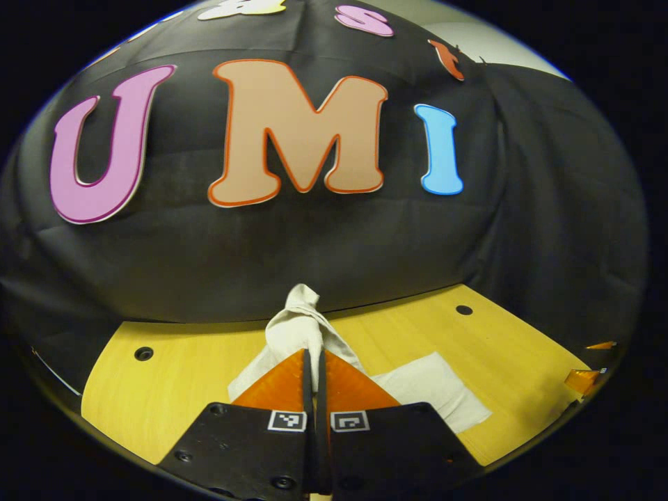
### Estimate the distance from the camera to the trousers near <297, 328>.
Approximately 147 millimeters.

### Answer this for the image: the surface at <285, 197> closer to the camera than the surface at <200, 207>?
No.

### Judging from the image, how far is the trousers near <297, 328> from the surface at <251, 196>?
Approximately 246 millimeters.

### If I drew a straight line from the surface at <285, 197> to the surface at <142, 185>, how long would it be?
Approximately 236 millimeters.

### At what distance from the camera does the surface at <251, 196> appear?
Approximately 311 millimeters.

